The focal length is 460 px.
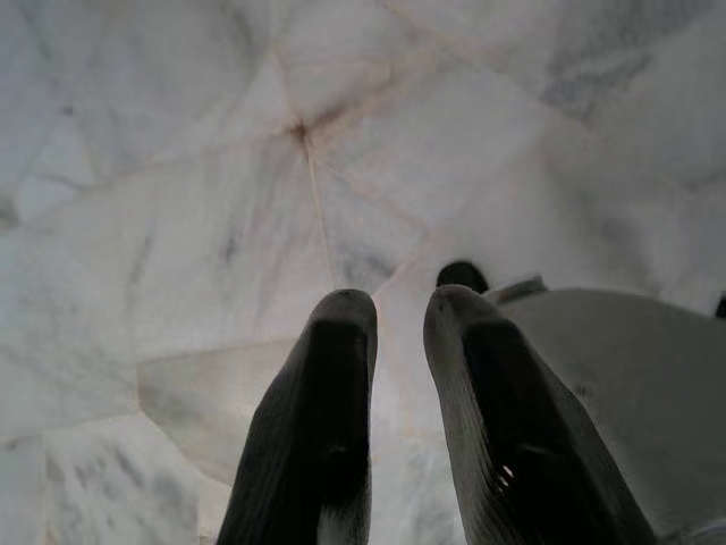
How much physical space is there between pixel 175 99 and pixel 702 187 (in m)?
0.818

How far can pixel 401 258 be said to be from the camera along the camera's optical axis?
26.33 inches

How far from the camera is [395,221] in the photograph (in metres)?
0.671

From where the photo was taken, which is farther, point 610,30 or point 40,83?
point 40,83

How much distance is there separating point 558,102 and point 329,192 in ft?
1.123

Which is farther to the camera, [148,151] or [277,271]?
[148,151]

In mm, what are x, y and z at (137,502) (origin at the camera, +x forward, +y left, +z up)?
(798, 398, -396)

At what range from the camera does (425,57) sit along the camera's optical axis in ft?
2.174

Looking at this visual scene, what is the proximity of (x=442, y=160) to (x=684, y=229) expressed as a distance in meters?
0.321

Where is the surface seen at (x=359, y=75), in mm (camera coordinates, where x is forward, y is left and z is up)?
(689, 12, 298)

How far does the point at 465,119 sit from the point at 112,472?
83.7 centimetres

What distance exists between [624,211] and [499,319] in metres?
0.611

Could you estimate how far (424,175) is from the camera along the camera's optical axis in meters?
0.660

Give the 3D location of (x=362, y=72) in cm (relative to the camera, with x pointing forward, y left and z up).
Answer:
(68.8, 0.7, 30.3)

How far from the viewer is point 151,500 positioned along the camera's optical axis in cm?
79.0

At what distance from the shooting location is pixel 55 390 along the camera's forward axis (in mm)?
857

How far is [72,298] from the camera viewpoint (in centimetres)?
85.2

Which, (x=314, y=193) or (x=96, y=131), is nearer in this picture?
(x=314, y=193)

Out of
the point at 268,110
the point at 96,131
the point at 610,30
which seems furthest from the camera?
the point at 96,131

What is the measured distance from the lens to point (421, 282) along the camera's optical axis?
2.166ft

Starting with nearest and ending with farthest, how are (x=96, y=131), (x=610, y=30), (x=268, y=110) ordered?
(x=610, y=30)
(x=268, y=110)
(x=96, y=131)

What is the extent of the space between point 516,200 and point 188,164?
0.538 m

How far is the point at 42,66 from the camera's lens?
0.890 m
